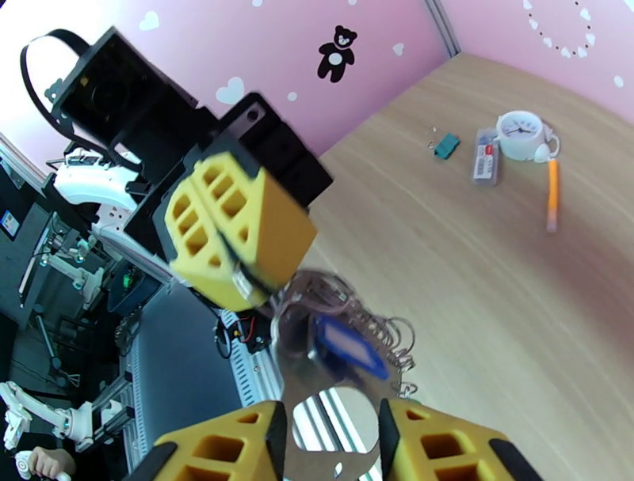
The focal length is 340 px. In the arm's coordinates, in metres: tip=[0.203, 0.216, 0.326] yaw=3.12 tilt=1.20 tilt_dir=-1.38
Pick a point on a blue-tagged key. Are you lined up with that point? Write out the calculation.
Blue-tagged key: at (349, 348)
Going straight down, the gripper lands at: (466, 441)
Gap right in the picture ≈ 0.002 m
Gap up in the picture ≈ 0.023 m
Picture right, in the arm's axes = (cos(yaw), sin(yaw)) = (cos(3.12), sin(3.12)) = (-1.000, 0.022)
Picture up, in the arm's axes = (-sin(yaw), cos(yaw)) = (-0.022, -1.000)
Move = gap right × picture right + gap up × picture up = 0.002 × (-1.000, 0.022) + 0.023 × (-0.022, -1.000) = (-0.003, -0.023) m
Goal = tip + move = (0.203, 0.216) + (-0.003, -0.023) = (0.200, 0.193) m
Distance to move = √((-0.003)² + (-0.023)²) = 0.023 m
Lined up (within 0.02 m)? 0.023 ≥ 0.02, so no
